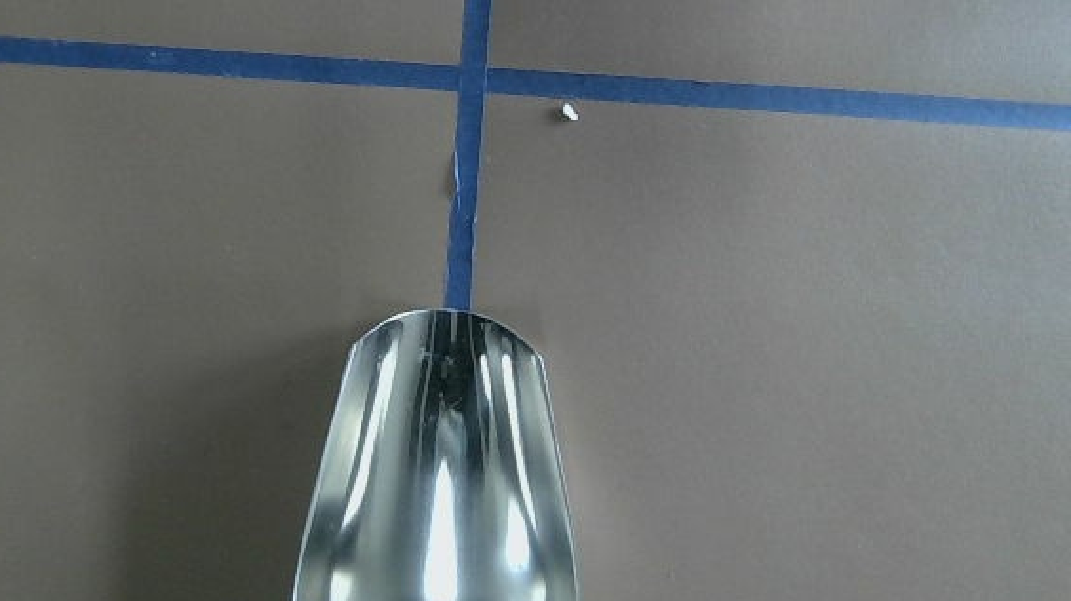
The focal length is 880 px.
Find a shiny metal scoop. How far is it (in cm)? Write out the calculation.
Pixel: (434, 565)
Endpoints: (314, 497), (564, 497)
Apparent size = 564 − 314 = 250 px
Physical size ≈ 9.0 cm
Distance from the camera = focal length × physical size / apparent size = 880 × 9.0 / 250 = 31.7 cm
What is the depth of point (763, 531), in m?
0.338
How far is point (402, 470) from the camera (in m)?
0.316
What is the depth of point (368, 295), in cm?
33.8
